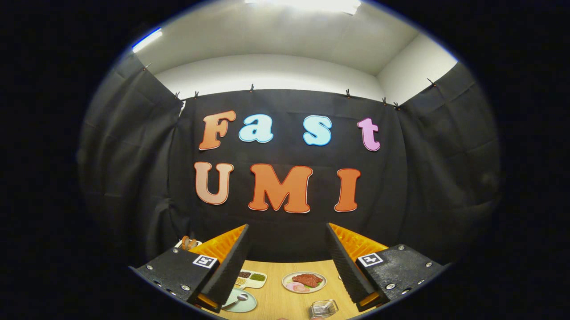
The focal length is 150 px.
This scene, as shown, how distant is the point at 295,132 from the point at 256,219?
63.3 centimetres

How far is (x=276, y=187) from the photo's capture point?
2.636ft

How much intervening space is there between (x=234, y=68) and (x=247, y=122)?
0.806m

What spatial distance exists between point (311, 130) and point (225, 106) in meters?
0.612

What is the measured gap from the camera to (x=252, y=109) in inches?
33.45

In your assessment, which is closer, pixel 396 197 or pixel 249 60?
pixel 396 197

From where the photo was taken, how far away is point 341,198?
0.807 m

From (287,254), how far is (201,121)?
46.11 inches

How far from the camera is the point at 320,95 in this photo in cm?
86.3

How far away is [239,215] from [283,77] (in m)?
1.262

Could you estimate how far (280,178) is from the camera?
0.810 meters

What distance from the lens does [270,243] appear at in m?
0.778

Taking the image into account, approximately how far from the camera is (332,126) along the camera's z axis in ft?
2.746

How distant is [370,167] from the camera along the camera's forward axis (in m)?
0.825

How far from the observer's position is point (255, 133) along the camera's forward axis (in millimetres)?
834

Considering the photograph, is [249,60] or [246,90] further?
[249,60]

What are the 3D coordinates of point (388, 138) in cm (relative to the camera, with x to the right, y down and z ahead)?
(70.8, -22.5, 84.2)

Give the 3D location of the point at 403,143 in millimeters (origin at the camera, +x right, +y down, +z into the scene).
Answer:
(830, -186, 805)

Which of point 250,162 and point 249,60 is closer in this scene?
point 250,162

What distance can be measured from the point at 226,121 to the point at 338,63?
1.457 metres

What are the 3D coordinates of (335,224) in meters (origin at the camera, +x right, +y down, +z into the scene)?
(0.288, 0.412, 0.795)
